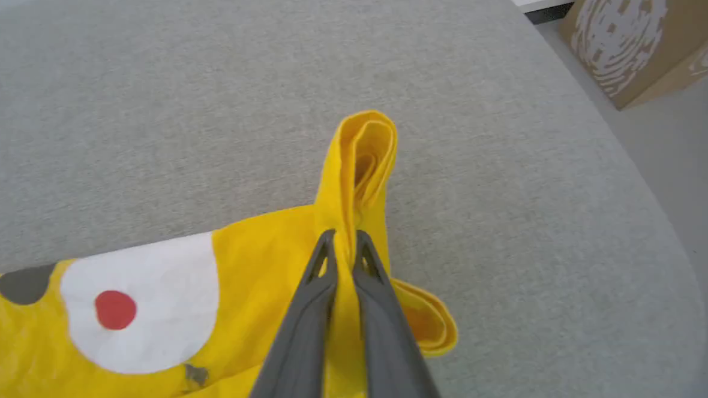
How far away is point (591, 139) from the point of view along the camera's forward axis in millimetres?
197

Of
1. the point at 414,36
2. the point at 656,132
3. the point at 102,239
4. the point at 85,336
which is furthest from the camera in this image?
the point at 656,132

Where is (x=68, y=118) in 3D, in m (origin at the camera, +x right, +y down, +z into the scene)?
(-0.193, -0.055, 0.187)

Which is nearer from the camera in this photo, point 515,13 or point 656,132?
point 515,13

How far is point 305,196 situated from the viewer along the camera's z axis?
0.169 m

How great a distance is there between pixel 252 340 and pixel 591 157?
0.749ft

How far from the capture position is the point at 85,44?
217 mm

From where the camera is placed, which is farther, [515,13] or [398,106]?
[515,13]

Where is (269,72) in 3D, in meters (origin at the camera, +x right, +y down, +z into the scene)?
(-0.058, -0.087, 0.199)

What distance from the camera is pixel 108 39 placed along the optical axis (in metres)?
0.218

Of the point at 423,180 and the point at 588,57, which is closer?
the point at 423,180

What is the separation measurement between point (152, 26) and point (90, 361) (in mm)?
234

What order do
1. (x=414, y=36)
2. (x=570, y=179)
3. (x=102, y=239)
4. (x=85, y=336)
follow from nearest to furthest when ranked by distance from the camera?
1. (x=85, y=336)
2. (x=102, y=239)
3. (x=570, y=179)
4. (x=414, y=36)

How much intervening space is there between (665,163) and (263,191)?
769mm

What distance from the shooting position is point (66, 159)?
0.175 meters

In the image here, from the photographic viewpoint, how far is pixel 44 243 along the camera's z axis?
15.7cm

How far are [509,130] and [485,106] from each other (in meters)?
0.022

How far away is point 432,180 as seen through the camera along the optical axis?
176mm

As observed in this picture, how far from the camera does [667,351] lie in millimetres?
155

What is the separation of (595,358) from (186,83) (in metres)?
0.294

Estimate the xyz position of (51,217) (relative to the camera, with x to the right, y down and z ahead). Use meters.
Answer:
(-0.177, 0.011, 0.162)

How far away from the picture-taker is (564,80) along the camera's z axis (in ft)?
0.703

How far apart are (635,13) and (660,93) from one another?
0.576ft
